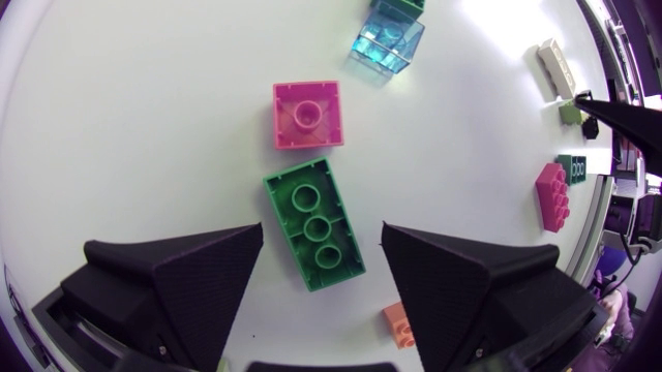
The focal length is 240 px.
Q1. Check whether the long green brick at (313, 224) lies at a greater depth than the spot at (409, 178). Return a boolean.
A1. False

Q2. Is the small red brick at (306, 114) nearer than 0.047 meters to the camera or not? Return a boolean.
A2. False

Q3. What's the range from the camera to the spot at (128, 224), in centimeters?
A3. Around 12.1 centimeters.

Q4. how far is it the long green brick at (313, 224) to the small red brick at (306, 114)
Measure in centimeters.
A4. Around 5.3 centimeters.

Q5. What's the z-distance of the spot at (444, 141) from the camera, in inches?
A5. Around 5.3 inches.

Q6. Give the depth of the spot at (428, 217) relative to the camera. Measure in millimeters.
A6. Around 137 millimeters.

